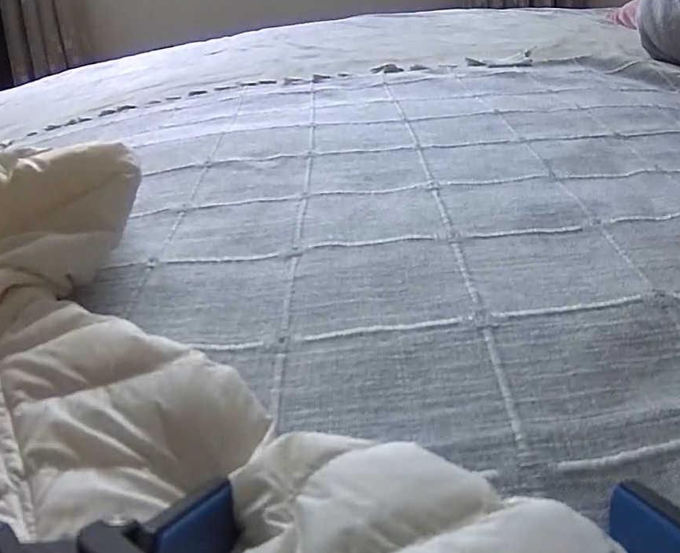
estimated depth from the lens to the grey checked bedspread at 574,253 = 24 cm
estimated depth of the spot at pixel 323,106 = 50 cm
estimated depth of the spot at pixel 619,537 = 10 cm
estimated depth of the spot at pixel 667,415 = 15 cm
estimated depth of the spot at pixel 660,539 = 9 cm
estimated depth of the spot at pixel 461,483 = 12 cm
